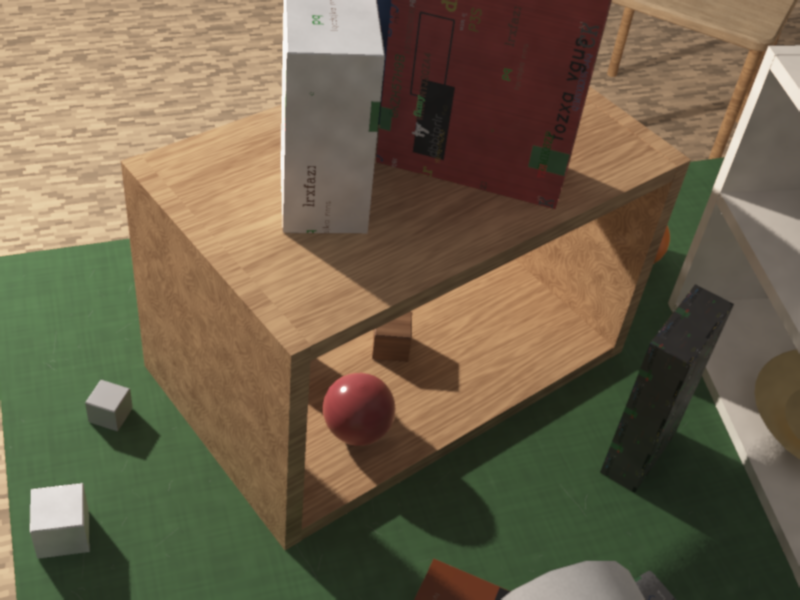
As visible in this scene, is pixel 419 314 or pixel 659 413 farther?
pixel 419 314

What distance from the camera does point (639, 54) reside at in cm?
315.3

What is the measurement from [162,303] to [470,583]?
0.36 metres

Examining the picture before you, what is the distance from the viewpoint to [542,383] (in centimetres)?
107.4

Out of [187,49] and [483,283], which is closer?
[483,283]

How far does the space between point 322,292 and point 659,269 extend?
56.2cm

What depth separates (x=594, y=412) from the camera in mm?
1077

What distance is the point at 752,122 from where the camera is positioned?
100.4cm

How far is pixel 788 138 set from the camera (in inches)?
40.41

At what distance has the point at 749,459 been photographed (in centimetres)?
103.6

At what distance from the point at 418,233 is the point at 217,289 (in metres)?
0.16

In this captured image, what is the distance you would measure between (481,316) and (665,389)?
26.6 centimetres

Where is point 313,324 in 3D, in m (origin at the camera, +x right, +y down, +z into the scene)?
(-0.062, 0.018, 0.775)

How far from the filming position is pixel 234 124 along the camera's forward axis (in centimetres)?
92.9

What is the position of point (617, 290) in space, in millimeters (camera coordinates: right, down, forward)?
(218, -10, 1078)

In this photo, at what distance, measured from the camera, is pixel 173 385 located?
101.1cm

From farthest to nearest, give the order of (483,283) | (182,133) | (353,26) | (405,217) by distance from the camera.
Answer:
(182,133), (483,283), (405,217), (353,26)
